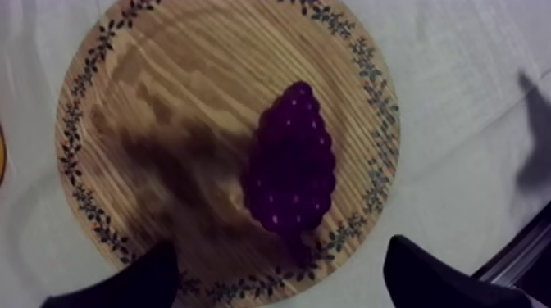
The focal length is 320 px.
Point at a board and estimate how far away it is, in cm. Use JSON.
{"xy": [180, 73], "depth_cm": 27.5}
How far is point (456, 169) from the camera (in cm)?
28.3
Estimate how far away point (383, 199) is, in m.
0.278
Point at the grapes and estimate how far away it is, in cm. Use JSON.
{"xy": [293, 160], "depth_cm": 27.3}
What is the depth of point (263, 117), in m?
0.278
